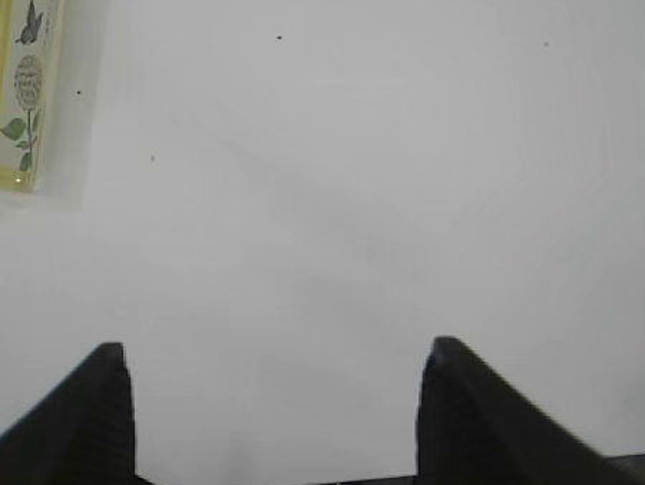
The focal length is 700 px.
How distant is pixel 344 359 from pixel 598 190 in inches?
5.45

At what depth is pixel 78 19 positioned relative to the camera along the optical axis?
335 mm

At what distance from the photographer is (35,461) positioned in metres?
0.081

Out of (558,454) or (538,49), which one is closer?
(558,454)

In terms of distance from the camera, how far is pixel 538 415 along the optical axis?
0.311 feet

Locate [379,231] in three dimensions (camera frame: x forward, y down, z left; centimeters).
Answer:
(33.1, -0.5, -2.6)

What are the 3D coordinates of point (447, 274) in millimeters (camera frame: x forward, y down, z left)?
(330, 15, -58)

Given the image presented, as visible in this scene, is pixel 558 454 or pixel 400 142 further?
pixel 400 142

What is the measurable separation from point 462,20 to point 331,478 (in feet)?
0.724

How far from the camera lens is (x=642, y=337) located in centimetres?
32.7

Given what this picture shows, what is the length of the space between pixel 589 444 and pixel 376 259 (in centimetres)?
12.5

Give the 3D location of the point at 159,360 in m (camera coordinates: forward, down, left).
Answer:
(0.335, 0.057, 0.078)

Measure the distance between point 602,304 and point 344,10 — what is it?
179 millimetres

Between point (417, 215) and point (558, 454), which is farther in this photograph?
point (417, 215)

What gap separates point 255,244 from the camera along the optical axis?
33.3cm

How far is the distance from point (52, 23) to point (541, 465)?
1.013ft

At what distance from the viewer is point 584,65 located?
0.327 meters

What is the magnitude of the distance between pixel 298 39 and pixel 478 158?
10.1 cm

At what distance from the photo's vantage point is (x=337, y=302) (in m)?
0.332

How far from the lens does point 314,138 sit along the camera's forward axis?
0.331 meters

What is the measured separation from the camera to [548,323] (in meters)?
0.329
